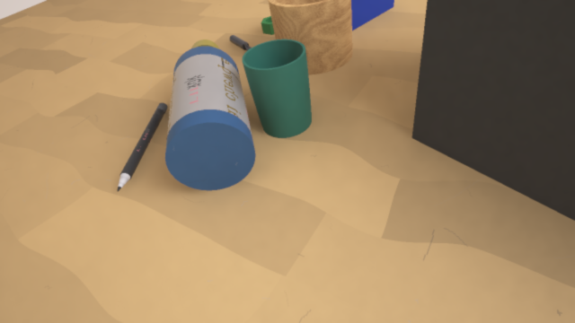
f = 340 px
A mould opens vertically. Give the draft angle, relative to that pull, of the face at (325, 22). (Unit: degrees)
0
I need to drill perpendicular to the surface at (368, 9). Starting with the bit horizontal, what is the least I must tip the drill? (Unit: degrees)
0
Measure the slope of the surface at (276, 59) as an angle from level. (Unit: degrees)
89
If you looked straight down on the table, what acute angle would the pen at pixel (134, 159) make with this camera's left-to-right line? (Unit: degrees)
88
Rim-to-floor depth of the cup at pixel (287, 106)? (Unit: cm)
6
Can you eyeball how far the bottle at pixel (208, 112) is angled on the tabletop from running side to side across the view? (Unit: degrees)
78
